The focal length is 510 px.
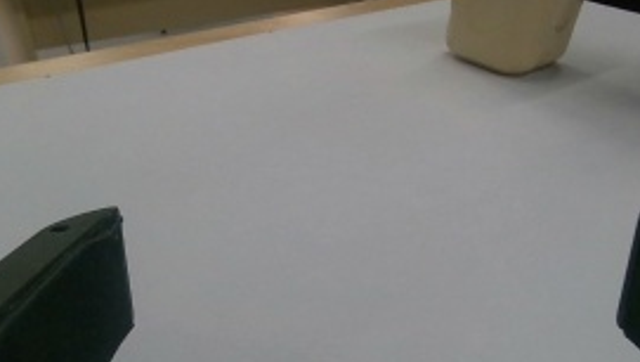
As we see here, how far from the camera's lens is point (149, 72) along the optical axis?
401mm

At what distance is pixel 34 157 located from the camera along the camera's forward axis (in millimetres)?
290

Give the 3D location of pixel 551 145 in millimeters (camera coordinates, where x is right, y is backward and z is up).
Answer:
(147, -327, 22)

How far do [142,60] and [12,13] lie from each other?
127.0 cm

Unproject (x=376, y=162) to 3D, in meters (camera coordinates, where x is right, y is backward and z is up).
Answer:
(0.033, -0.301, 0.011)

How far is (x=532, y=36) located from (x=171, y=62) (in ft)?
0.93

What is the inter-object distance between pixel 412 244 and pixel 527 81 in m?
0.24

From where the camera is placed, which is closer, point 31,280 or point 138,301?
point 31,280

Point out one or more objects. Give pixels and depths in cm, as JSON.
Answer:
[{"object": "cup", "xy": [520, 3], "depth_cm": 38.8}]

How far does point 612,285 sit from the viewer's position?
22.1cm

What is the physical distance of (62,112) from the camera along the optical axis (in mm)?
338

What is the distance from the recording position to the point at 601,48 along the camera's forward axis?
1.601ft

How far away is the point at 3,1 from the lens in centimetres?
144.9

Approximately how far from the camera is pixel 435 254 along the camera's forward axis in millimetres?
234

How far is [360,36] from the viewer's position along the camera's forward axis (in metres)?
0.49

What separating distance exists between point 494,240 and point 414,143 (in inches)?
3.83

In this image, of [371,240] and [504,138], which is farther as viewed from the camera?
[504,138]

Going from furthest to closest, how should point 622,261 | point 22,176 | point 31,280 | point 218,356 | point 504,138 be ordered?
point 504,138 → point 22,176 → point 622,261 → point 218,356 → point 31,280
